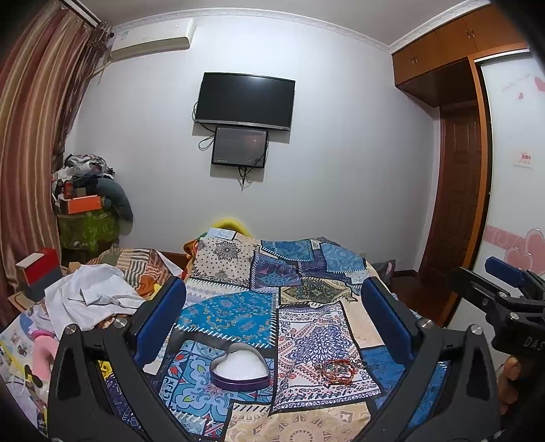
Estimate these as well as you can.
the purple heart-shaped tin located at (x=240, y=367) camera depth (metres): 0.29
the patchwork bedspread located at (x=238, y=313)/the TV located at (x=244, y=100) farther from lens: TV
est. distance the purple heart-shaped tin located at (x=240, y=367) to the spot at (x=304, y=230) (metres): 1.50
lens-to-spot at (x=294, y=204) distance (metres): 1.68
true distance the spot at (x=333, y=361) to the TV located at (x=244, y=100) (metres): 1.62
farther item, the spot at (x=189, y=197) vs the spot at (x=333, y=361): spot at (x=189, y=197)
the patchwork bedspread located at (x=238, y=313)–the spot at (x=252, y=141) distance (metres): 1.27
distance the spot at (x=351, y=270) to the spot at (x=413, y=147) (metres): 1.68
